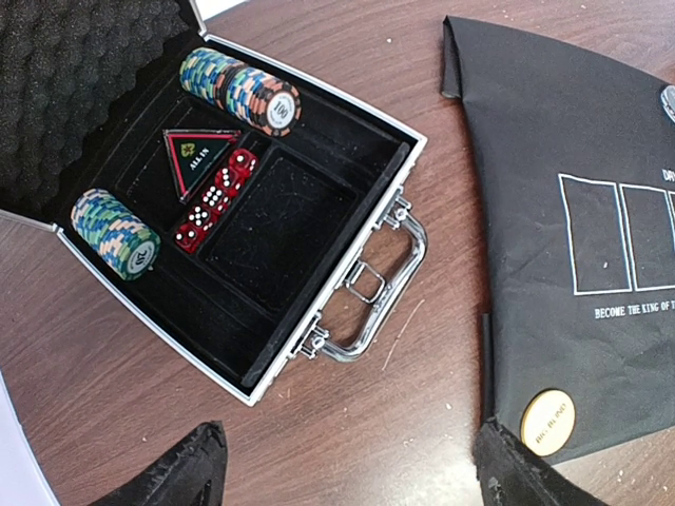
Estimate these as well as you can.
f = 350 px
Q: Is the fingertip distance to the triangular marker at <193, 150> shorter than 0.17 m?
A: nope
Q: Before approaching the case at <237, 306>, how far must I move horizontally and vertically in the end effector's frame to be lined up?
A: Left 0.076 m / down 0.036 m.
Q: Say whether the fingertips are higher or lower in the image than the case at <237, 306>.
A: Lower.
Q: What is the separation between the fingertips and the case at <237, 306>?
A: About 0.156 m.
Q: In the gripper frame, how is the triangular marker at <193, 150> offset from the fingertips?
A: Left 0.121 m / up 0.062 m / forward 0.193 m.
